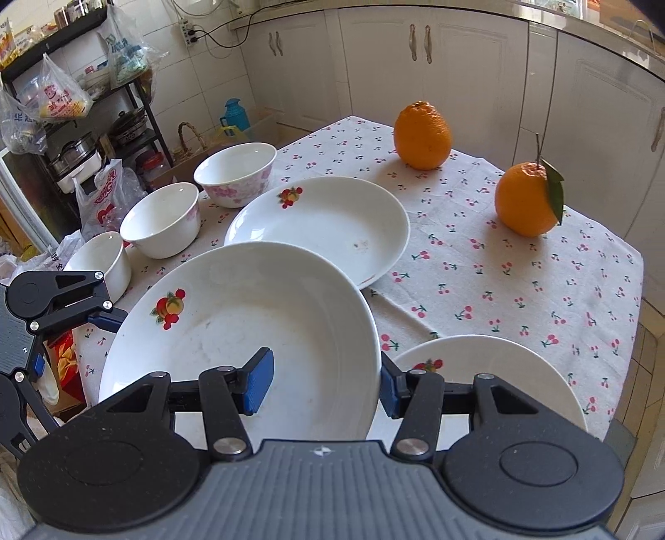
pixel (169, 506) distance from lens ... 0.037 m
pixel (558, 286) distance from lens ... 0.250 m
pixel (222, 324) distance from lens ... 0.187 m
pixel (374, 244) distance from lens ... 0.312 m
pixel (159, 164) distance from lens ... 1.314 m
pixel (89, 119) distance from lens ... 1.115 m
